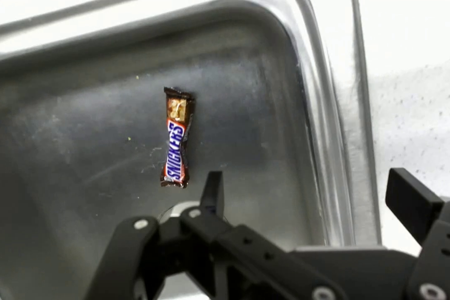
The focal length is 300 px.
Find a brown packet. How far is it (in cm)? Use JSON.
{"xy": [179, 99], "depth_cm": 36.3}
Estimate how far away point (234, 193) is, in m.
0.43
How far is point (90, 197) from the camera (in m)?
0.43
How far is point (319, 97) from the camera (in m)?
0.25
